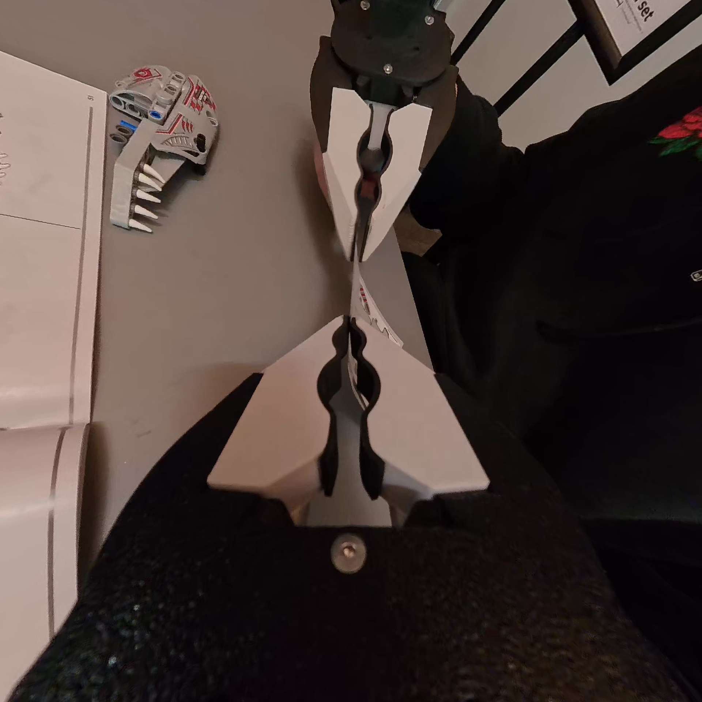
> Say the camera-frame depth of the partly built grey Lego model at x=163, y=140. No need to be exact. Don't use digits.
Seventeen centimetres.
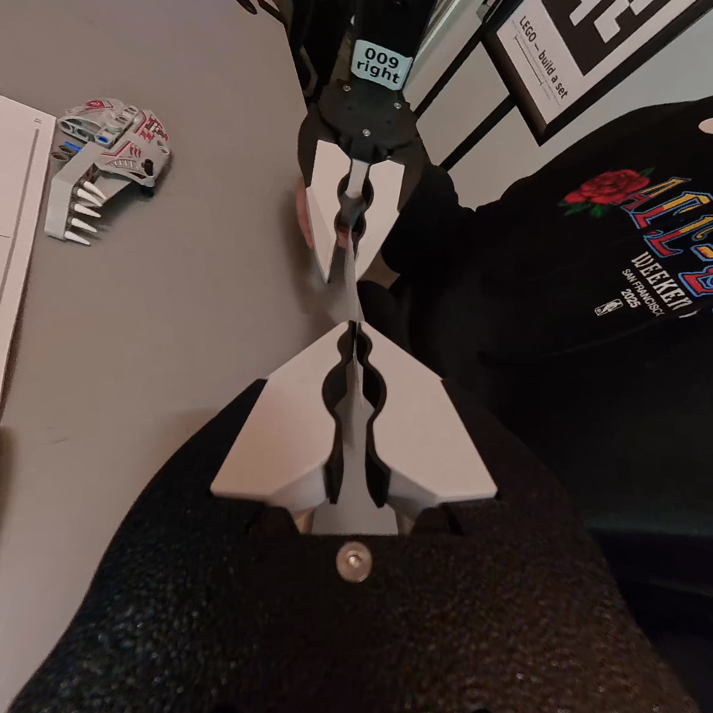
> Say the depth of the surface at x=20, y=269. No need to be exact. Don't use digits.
Fifteen centimetres.
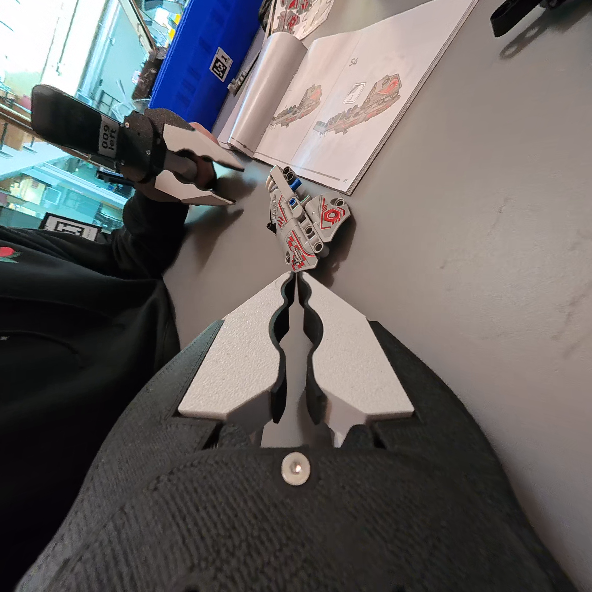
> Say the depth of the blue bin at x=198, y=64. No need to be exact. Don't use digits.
Forty-four centimetres.
